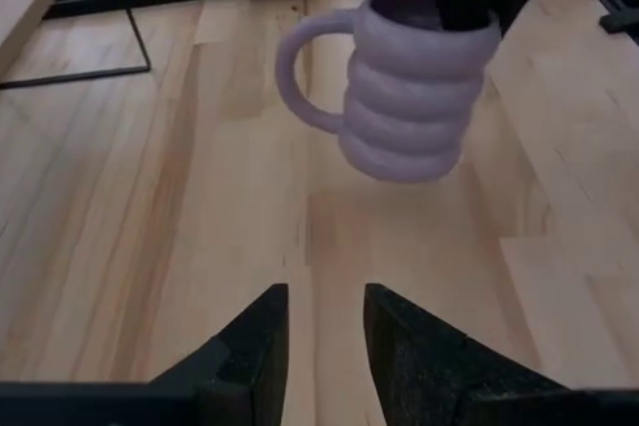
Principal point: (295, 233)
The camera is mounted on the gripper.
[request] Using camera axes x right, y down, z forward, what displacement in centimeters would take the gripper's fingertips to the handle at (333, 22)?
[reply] [1.3, -14.2, 13.5]
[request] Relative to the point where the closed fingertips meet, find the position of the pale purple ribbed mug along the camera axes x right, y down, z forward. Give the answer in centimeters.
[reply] [5.5, -10.6, 11.8]
